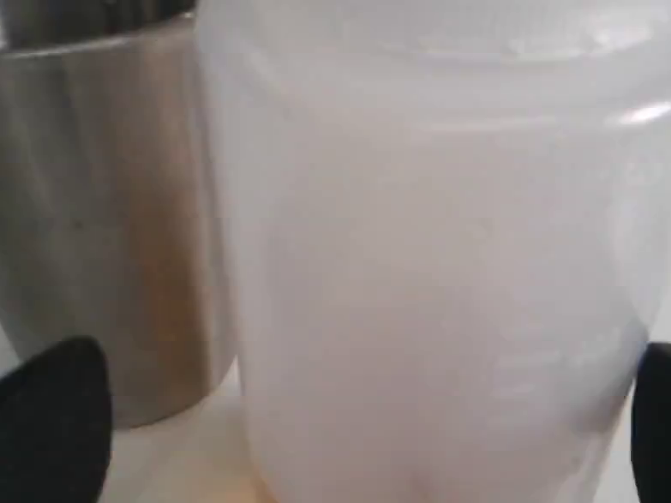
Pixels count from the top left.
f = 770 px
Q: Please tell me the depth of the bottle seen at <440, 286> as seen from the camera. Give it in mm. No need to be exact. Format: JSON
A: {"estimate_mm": 88}
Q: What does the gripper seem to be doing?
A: Grasping a whitish plastic container
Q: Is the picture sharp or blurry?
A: Blurry and soft
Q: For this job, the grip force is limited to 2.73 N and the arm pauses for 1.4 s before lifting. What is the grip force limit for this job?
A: The grip force limit is 2.73 N.
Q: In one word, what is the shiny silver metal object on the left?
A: Cup
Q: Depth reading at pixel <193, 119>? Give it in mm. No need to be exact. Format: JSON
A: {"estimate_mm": 156}
